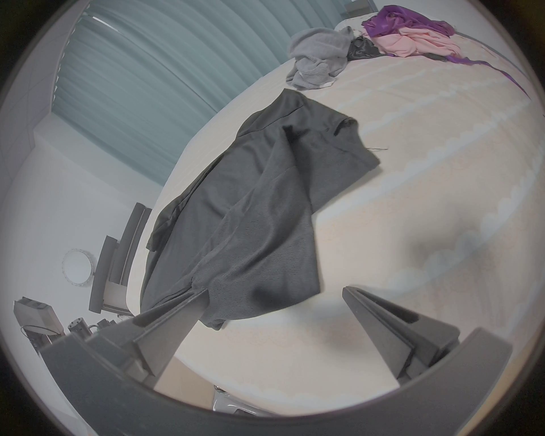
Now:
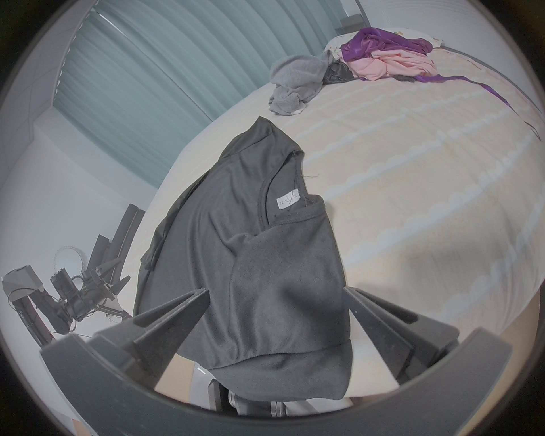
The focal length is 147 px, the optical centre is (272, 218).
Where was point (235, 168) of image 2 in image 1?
[259, 146]
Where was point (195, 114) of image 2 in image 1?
[199, 106]
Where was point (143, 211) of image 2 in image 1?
[150, 209]
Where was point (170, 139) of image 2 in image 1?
[175, 134]
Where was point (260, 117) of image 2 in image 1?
[285, 90]
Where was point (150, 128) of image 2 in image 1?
[153, 124]
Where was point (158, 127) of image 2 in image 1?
[162, 122]
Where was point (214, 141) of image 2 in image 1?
[223, 127]
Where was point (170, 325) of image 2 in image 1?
on the gripper
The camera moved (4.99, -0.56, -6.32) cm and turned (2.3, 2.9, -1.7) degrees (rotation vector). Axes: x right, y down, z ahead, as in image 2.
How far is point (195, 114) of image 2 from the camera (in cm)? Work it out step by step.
In image 1: (199, 106)
Lens distortion: too large to triangulate
Depth by eye: about 126.3 cm
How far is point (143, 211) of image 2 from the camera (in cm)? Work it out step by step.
In image 1: (150, 209)
Lens distortion: too large to triangulate
Depth by eye: about 183.1 cm
